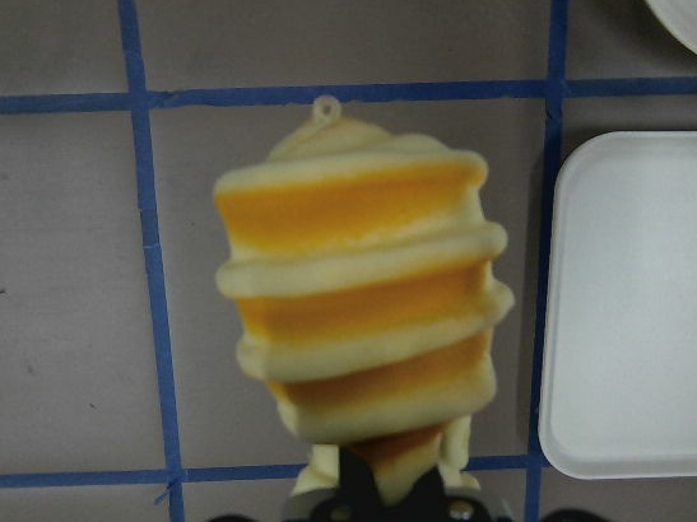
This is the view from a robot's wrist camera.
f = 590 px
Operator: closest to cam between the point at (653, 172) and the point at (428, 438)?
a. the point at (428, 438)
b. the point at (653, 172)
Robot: a. the point at (428, 438)
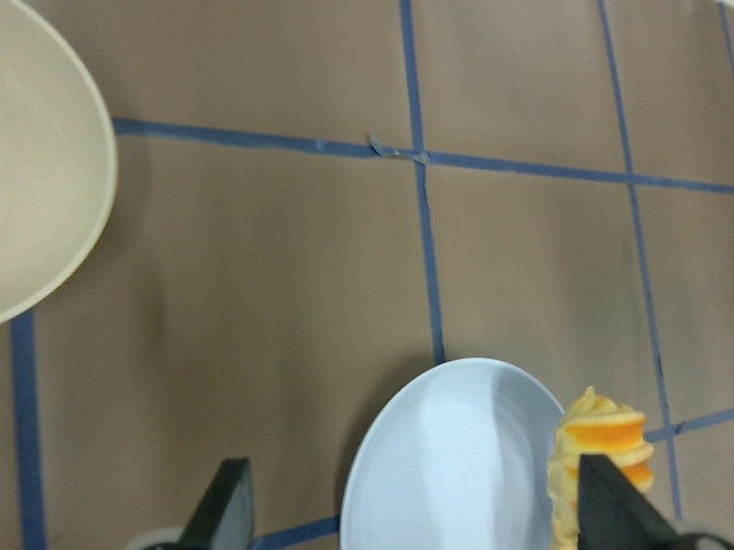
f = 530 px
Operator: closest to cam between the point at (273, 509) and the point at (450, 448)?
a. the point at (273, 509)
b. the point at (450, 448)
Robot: a. the point at (273, 509)
